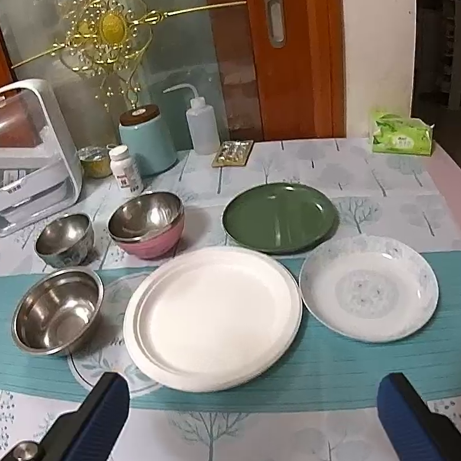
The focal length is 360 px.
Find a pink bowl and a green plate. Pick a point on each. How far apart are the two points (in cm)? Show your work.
Pink bowl: pixel (155, 247), depth ≈ 50.5 cm
Green plate: pixel (276, 218), depth ≈ 57.2 cm
Offset in the image plane ≈ 18.4 cm
Depth offset = 57.2 - 50.5 = 6.7 cm
Distance = √(offset in the image plane² + depth offset²) = √(18.4² + 6.7²) = 19.6 cm
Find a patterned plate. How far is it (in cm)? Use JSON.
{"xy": [368, 288], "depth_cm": 45.1}
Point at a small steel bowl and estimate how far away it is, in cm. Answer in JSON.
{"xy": [69, 229], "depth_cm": 56.6}
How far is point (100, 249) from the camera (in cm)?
58.3
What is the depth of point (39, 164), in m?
0.61
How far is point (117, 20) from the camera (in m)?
0.59
